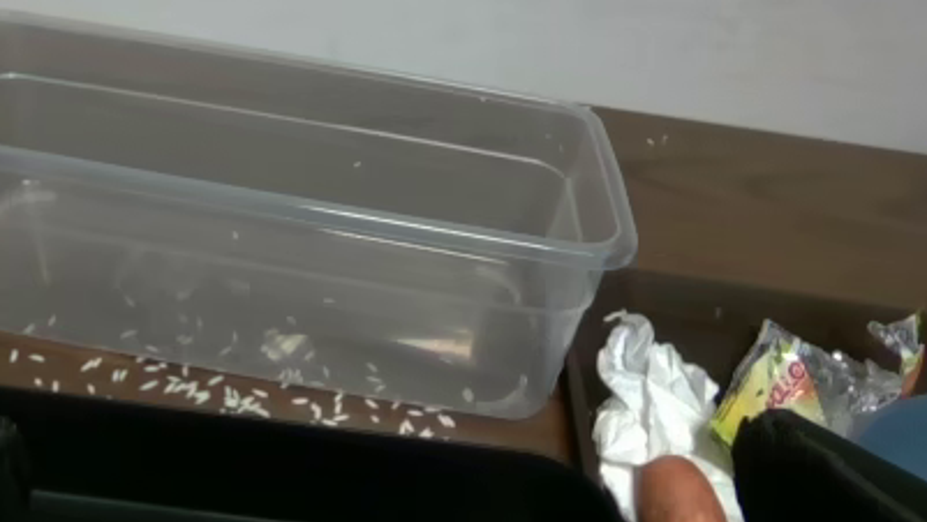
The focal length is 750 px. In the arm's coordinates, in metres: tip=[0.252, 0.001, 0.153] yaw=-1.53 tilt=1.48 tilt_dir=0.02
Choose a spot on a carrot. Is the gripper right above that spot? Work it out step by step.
Carrot: pixel (680, 513)
Spot straight below the gripper: below the picture
Offset right in the picture ≈ 0.124 m
Offset up in the picture ≈ 0.096 m
Picture right, in the arm's axes = (cos(yaw), sin(yaw)) = (cos(-1.53), sin(-1.53)) = (0.041, -0.999)
Picture up, in the arm's axes = (-sin(yaw), cos(yaw)) = (0.999, 0.041)
Move = offset right × picture right + offset up × picture up = 0.124 × (0.041, -0.999) + 0.096 × (0.999, 0.041) = (0.101, -0.120) m
Target = tip + move = (0.252, 0.001) + (0.101, -0.120) = (0.353, -0.119) m
Distance to move = √(0.101² + (-0.120)²) = 0.157 m
Lined up (within 0.02 m)? 0.157 ≥ 0.02, so no
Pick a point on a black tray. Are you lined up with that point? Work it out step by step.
Black tray: pixel (197, 506)
Spot straight below the gripper: below the picture
Offset right in the picture ≈ -0.040 m
Offset up in the picture ≈ 0.101 m
Picture right, in the arm's axes = (cos(yaw), sin(yaw)) = (cos(-1.53), sin(-1.53)) = (0.041, -0.999)
Picture up, in the arm's axes = (-sin(yaw), cos(yaw)) = (0.999, 0.041)
Move = offset right × picture right + offset up × picture up = -0.040 × (0.041, -0.999) + 0.101 × (0.999, 0.041) = (0.099, 0.044) m
Target = tip + move = (0.252, 0.001) + (0.099, 0.044) = (0.351, 0.045) m
Distance to move = √(0.099² + 0.044²) = 0.108 m
Lined up (within 0.02 m)? 0.108 ≥ 0.02, so no
